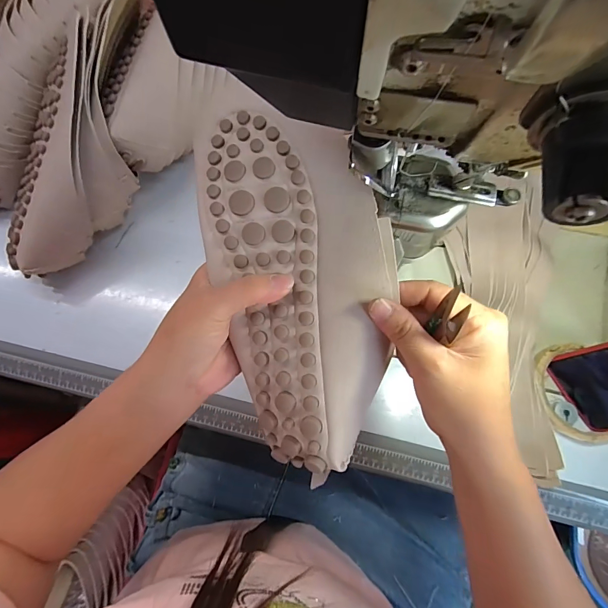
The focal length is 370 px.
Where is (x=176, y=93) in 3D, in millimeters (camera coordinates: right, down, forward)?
(-140, -231, 399)

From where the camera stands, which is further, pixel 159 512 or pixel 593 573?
pixel 593 573

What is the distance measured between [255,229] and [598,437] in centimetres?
37.8

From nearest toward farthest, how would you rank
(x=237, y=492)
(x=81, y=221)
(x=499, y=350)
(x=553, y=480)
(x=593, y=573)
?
(x=499, y=350)
(x=553, y=480)
(x=81, y=221)
(x=237, y=492)
(x=593, y=573)

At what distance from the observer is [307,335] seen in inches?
9.17

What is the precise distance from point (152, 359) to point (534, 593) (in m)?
0.286

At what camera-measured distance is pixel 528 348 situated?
37.9 cm

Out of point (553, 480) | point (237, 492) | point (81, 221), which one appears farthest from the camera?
point (237, 492)

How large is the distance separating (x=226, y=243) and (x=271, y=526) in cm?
30.7

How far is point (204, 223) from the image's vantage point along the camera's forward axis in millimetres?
251

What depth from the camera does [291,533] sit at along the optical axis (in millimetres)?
392

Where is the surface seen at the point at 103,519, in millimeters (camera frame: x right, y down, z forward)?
(-420, 451, 775)

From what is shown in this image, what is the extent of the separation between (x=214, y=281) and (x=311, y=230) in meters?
0.073

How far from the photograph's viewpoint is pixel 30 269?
382 millimetres

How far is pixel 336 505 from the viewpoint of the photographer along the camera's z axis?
1.544ft

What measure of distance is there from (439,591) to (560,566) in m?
0.248

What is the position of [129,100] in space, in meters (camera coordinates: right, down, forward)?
(-0.183, -0.214, 0.381)

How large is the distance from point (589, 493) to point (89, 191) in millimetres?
573

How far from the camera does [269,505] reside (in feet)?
1.484

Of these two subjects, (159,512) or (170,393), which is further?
(159,512)

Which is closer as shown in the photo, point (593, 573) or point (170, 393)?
point (170, 393)

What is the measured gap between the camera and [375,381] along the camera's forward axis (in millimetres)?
244

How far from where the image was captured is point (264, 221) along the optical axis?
0.808 feet
